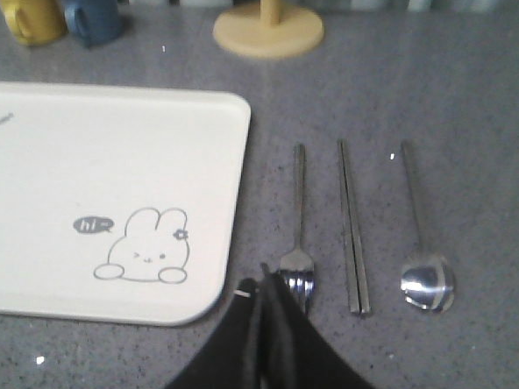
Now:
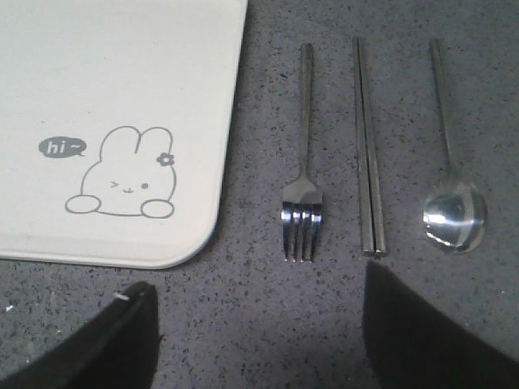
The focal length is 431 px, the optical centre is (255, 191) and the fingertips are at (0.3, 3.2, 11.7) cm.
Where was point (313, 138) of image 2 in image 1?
[306, 218]
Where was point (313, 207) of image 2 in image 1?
[306, 274]
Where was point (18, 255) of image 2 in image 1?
[50, 314]
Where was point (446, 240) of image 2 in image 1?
[422, 303]
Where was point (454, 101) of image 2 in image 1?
[423, 189]
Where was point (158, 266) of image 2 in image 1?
[172, 323]
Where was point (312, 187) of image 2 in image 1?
[305, 258]
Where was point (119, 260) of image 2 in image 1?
[138, 318]
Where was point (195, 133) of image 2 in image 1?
[206, 213]
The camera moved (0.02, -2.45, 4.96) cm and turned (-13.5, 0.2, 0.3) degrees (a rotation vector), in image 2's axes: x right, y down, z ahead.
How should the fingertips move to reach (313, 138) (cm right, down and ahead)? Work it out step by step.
Same point in image 1: (306, 218)
Lens distortion: small
With the camera's turn undone = (306, 218) rotated by (13.5, -0.2, -0.3) degrees = (305, 115)
Shift in y = 115 - 138 = -23 px
Pixels from centre = 115 - 191 = -76 px
Depth = (focal length * move down - pixels from centre * move ahead) / shift = (431 * (-2.45) - (-76) * 4.96) / (-23) = (-1055.95 - (-376.96)) / (-23) = -678.99 / (-23) = 29.5 cm
Right of the camera = (x - centre x) * depth / focal length = (313 - 255) * 29.5 / 431 = 4.0 cm
Down from the camera = (y - centre y) * depth / focal length = (138 - 191) * 29.5 / 431 = -3.6 cm
From the fingertips = (right, down, depth) - fingertips = (4.0, -3.6, 29.5) - (0.3, 3.2, 11.7) = (3.7, -6.8, 17.8) cm
Is that point where the fingertips would close? no
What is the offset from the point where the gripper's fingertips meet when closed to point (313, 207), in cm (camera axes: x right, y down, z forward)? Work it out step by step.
Same point in image 1: (306, 274)
Lens distortion: small
With the camera's turn undone = (306, 274) rotated by (13.5, -0.2, -0.3) degrees = (304, 171)
Shift in y = 171 - 207 = -36 px
Pixels from centre = 171 - 191 = -20 px
Depth = (focal length * move down - pixels from centre * move ahead) / shift = (431 * (-2.45) - (-20) * 4.96) / (-36) = (-1055.95 - (-99.2)) / (-36) = -956.75 / (-36) = 26.6 cm
Right of the camera = (x - centre x) * depth / focal length = (313 - 255) * 26.6 / 431 = 3.6 cm
Down from the camera = (y - centre y) * depth / focal length = (207 - 191) * 26.6 / 431 = 1.0 cm
From the fingertips = (right, down, depth) - fingertips = (3.6, 1.0, 26.6) - (0.3, 3.2, 11.7) = (3.3, -2.2, 14.9) cm
Is that point where the fingertips would close? no
